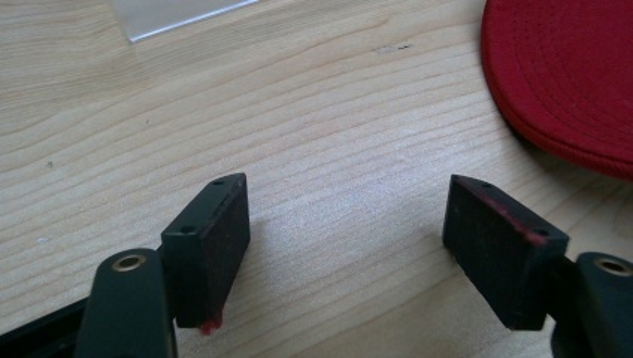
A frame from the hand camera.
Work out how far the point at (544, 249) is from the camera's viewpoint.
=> It's roughly 0.075 metres from the lens.
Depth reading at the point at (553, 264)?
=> I'd say 0.076 metres.
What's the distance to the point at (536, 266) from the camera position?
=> Somewhere near 0.077 metres.
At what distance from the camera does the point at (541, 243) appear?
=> Around 0.075 metres.
